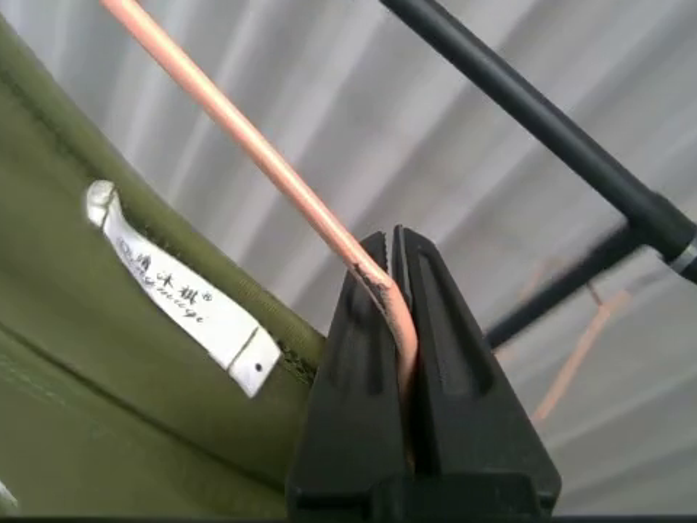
depth check: point column 680, row 167 vs point column 506, row 223, which is farther
1: point column 506, row 223
2: point column 680, row 167
1
Distance from camera to point column 312, row 54: does it exceed 60 cm?
1: No
2: Yes
2
From the camera's point of view, is point column 234, row 177 or point column 312, row 77 farther away?
1: point column 312, row 77
2: point column 234, row 177
2
For this image, determine the depth of point column 233, row 53.
1: 103.5 cm
2: 196.1 cm
1
I'd like the distance from the camera to point column 365, row 217.
1: 73.3 cm
2: 110.5 cm
3: 48.6 cm
4: 32.2 cm
2
